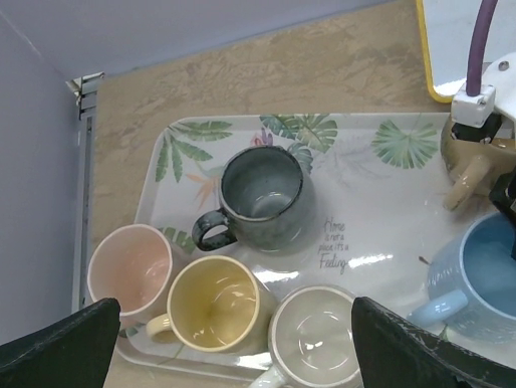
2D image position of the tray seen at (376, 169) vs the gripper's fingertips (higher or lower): higher
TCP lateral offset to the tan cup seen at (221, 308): 0.027 m left
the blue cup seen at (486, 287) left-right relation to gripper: right
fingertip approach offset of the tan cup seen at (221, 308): 0.142 m
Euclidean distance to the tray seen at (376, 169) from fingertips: 0.340 m
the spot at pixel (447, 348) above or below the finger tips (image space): below
